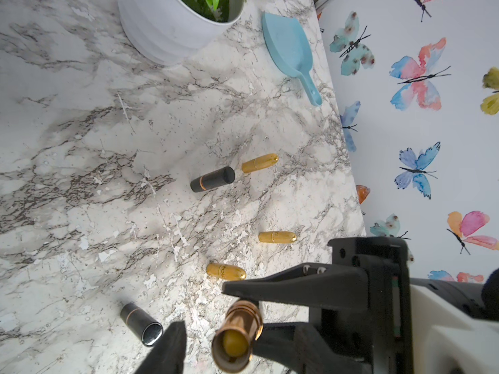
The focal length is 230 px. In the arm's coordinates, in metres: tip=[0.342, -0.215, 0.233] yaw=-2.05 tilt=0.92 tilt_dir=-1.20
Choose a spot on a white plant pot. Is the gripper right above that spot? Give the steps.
White plant pot: pixel (166, 30)
Going straight down, the gripper lands at: (113, 278)
Error right in the image ≈ 0.011 m
Error up in the image ≈ 0.243 m
Image right, in the arm's axes = (cos(yaw), sin(yaw)) = (cos(-2.05), sin(-2.05)) = (-0.461, -0.887)
Image up, in the arm's axes = (-sin(yaw), cos(yaw)) = (0.887, -0.461)
Move = error right × image right + error up × image up = 0.011 × (-0.461, -0.887) + 0.243 × (0.887, -0.461) = (0.210, -0.122) m
New position = tip + move = (0.342, -0.215) + (0.210, -0.122) = (0.552, -0.337) m
Length of the move = √(0.210² + (-0.122)²) = 0.243 m
Lined up (within 0.02 m)? 0.243 ≥ 0.02, so no
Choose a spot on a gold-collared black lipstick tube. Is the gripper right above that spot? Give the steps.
Gold-collared black lipstick tube: pixel (221, 177)
Going straight down, the gripper lands at: (113, 278)
Error right in the image ≈ 0.090 m
Error up in the image ≈ 0.108 m
Image right, in the arm's axes = (cos(yaw), sin(yaw)) = (cos(-2.05), sin(-2.05)) = (-0.461, -0.887)
Image up, in the arm's axes = (-sin(yaw), cos(yaw)) = (0.887, -0.461)
Move = error right × image right + error up × image up = 0.090 × (-0.461, -0.887) + 0.108 × (0.887, -0.461) = (0.054, -0.130) m
New position = tip + move = (0.342, -0.215) + (0.054, -0.130) = (0.396, -0.345) m
Length of the move = √(0.054² + (-0.130)²) = 0.141 m
Lined up (within 0.02 m)? 0.141 ≥ 0.02, so no
